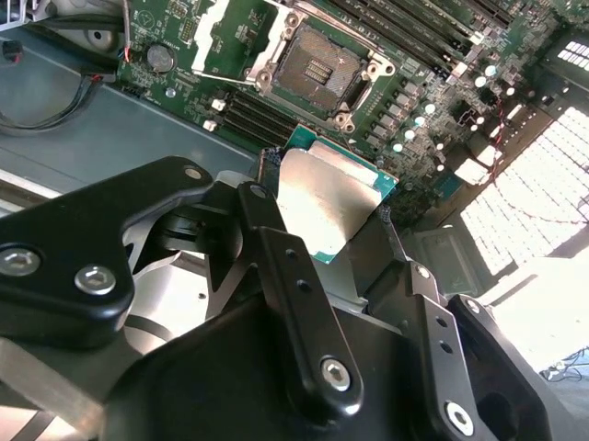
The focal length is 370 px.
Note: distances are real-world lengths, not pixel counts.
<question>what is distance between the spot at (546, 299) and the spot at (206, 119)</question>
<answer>distance from the spot at (546, 299) to the spot at (206, 119) is roughly 0.281 meters</answer>
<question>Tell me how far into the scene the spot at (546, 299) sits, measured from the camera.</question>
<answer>The camera's distance to the spot at (546, 299) comes out to 0.239 meters.</answer>
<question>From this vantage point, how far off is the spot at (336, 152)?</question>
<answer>The camera sees the spot at (336, 152) at a depth of 0.139 meters.</answer>
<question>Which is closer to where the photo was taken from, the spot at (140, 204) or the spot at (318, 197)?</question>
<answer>Measured from the camera, the closer of the spot at (140, 204) and the spot at (318, 197) is the spot at (140, 204).</answer>
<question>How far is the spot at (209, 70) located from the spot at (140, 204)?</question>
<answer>From the spot at (209, 70) to the spot at (140, 204) it is 0.238 meters.</answer>
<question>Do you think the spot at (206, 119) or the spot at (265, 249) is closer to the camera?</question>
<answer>From the camera's viewpoint, the closer of the spot at (206, 119) and the spot at (265, 249) is the spot at (265, 249).</answer>
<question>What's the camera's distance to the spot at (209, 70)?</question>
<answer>In this image, the depth of the spot at (209, 70) is roughly 0.290 meters.</answer>
